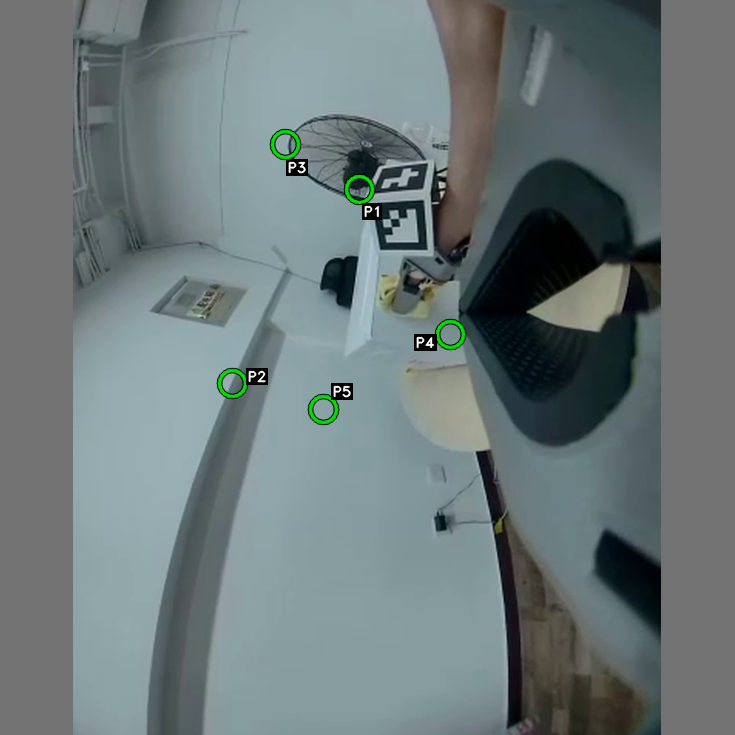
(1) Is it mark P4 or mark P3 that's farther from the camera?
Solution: Mark P3
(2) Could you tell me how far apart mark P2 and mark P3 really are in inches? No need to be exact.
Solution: Around 64 in
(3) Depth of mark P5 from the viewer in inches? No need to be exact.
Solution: Around 51 in
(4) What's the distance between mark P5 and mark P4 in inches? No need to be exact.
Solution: Around 39 in
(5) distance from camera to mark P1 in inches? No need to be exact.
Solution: Around 40 in
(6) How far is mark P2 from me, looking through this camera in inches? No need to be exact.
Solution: Around 42 in
